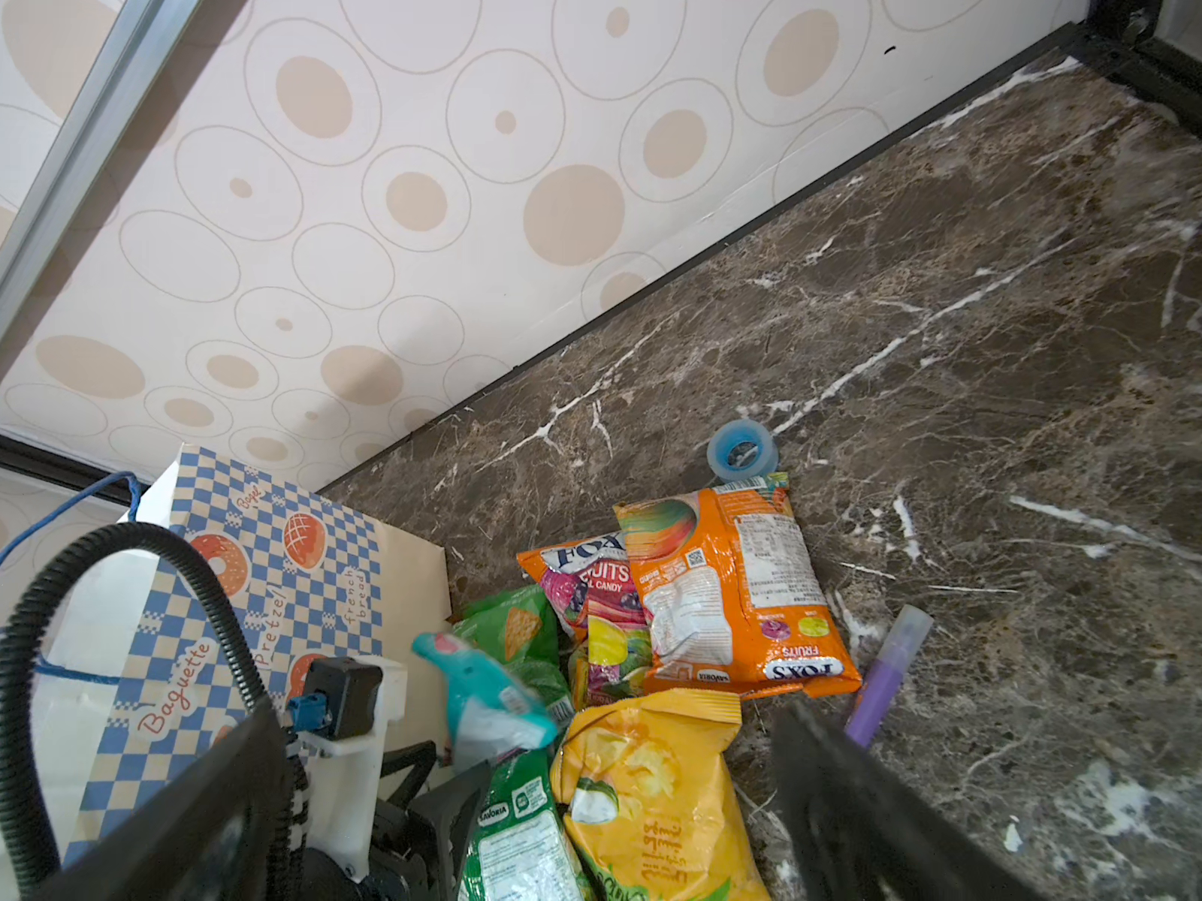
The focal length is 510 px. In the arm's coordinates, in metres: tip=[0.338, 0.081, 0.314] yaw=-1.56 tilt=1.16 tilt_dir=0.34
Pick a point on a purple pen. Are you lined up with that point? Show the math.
Purple pen: at (886, 670)
Spot straight below the gripper: (841, 773)
Gap right in the picture ~ 0.041 m
Gap up in the picture ~ 0.047 m
Picture right, in the arm's axes = (cos(yaw), sin(yaw)) = (cos(-1.56), sin(-1.56)) = (0.011, -1.000)
Picture up, in the arm's axes = (-sin(yaw), cos(yaw)) = (1.000, 0.011)
Move = gap right * picture right + gap up * picture up = 0.041 * (0.011, -1.000) + 0.047 * (1.000, 0.011) = (0.047, -0.040) m
Goal = tip + move = (0.338, 0.081) + (0.047, -0.040) = (0.385, 0.041) m
Length of the move = sqrt(0.047**2 + (-0.040)**2) = 0.062 m
Lined up (within 0.02 m)? 0.062 >= 0.02, so no
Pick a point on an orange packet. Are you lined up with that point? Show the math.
Orange packet: at (741, 624)
Spot straight below the gripper: (841, 773)
Gap right in the picture ~ -0.028 m
Gap up in the picture ~ 0.078 m
Picture right, in the arm's axes = (cos(yaw), sin(yaw)) = (cos(-1.56), sin(-1.56)) = (0.011, -1.000)
Picture up, in the arm's axes = (-sin(yaw), cos(yaw)) = (1.000, 0.011)
Move = gap right * picture right + gap up * picture up = -0.028 * (0.011, -1.000) + 0.078 * (1.000, 0.011) = (0.078, 0.029) m
Goal = tip + move = (0.338, 0.081) + (0.078, 0.029) = (0.416, 0.110) m
Length of the move = sqrt(0.078**2 + 0.029**2) = 0.083 m
Lined up (within 0.02 m)? 0.083 >= 0.02, so no
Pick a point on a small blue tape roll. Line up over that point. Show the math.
Small blue tape roll: at (741, 445)
Spot straight below the gripper: (841, 773)
Gap right in the picture ~ -0.005 m
Gap up in the picture ~ 0.210 m
Picture right, in the arm's axes = (cos(yaw), sin(yaw)) = (cos(-1.56), sin(-1.56)) = (0.011, -1.000)
Picture up, in the arm's axes = (-sin(yaw), cos(yaw)) = (1.000, 0.011)
Move = gap right * picture right + gap up * picture up = -0.005 * (0.011, -1.000) + 0.210 * (1.000, 0.011) = (0.210, 0.007) m
Goal = tip + move = (0.338, 0.081) + (0.210, 0.007) = (0.548, 0.088) m
Length of the move = sqrt(0.210**2 + 0.007**2) = 0.210 m
Already lined up (within 0.02 m)? 0.210 >= 0.02, so no
